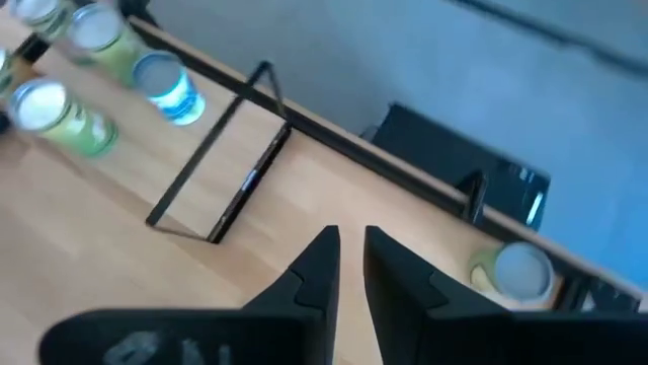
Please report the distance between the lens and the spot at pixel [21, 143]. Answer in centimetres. The camera is 54.2 cm from the spot at pixel [21, 143].
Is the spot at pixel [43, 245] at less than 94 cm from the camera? Yes
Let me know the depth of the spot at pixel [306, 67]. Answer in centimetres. 145.5 cm or so.
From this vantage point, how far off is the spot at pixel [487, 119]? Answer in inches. It's roughly 52.8 in from the lens.
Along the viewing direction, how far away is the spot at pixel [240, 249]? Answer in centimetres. Around 47.4 cm.
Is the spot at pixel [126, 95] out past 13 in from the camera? Yes
